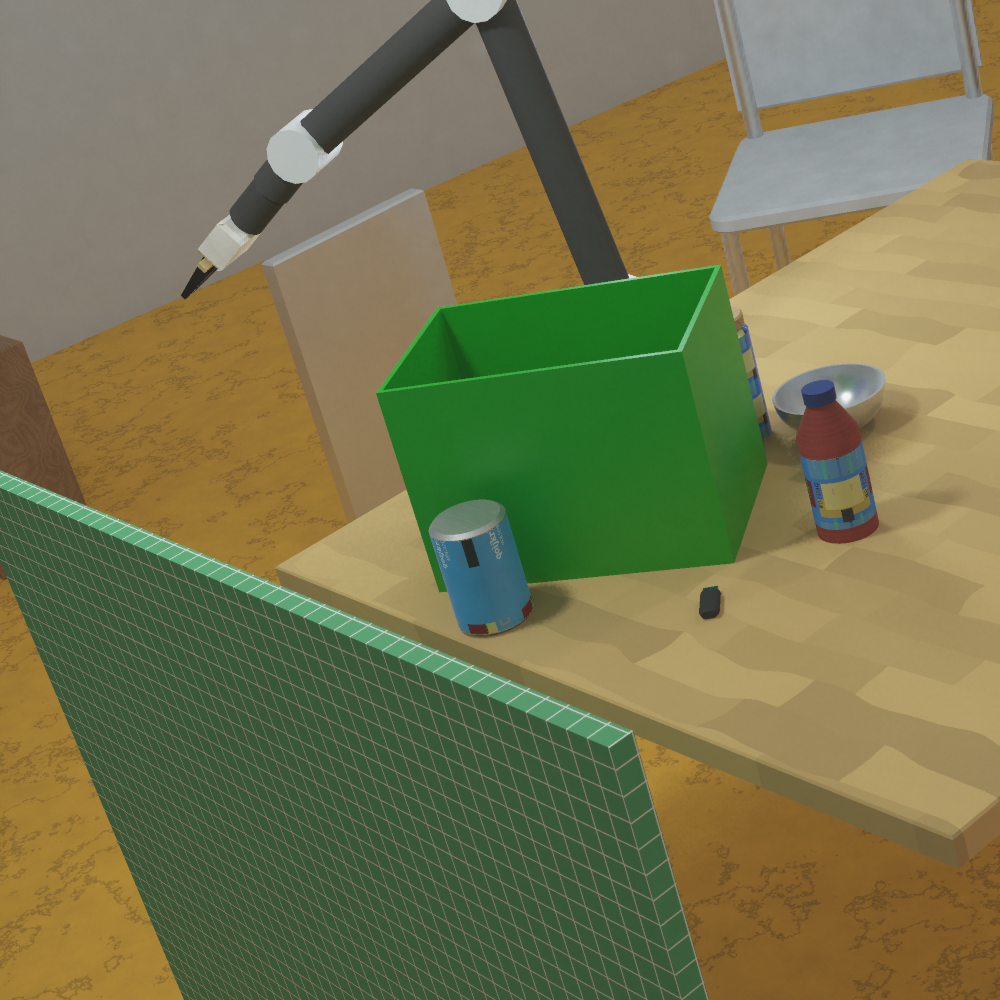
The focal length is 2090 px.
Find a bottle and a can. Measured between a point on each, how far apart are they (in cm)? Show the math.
Bottle: at (835, 467), depth ≈ 189.2 cm
Can: at (481, 567), depth ≈ 191.3 cm
Difference across the image ≈ 33.4 cm
Depth difference = 191.3 - 189.2 = 2.1 cm
Distance = √(difference across the image² + depth difference²) = √(33.4² + 2.1²) = 33.5 cm
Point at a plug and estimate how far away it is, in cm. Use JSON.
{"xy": [709, 602], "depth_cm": 187.6}
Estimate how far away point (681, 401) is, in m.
1.881
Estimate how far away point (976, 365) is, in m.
2.191
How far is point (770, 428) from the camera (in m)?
2.165
